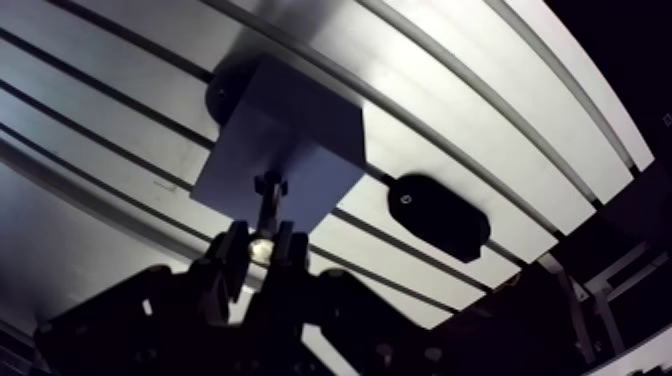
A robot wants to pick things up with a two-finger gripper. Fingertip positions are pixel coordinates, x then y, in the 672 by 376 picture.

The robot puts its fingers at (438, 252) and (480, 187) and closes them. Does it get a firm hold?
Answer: Yes

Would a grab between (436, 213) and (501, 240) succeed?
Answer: No

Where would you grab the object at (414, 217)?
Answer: [[435, 252], [494, 194]]

